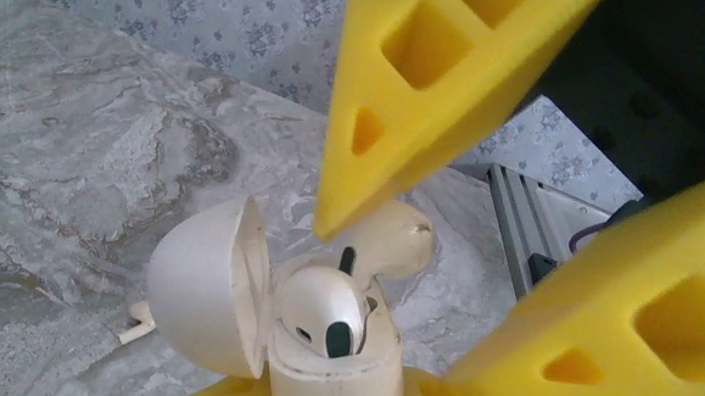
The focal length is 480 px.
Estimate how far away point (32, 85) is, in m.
0.429
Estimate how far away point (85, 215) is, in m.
0.330
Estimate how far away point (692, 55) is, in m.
0.088
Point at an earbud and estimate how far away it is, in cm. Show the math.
Position in the image: (322, 304)
Edges: (288, 280), (362, 337)
Size in pixels = √((362 − 288)² + (337 − 280)²) = 93 px
True size ≈ 1.4 cm
Depth = focal length × true size ÷ size in pixels = 480 × 1.4 ÷ 93 = 7.2 cm
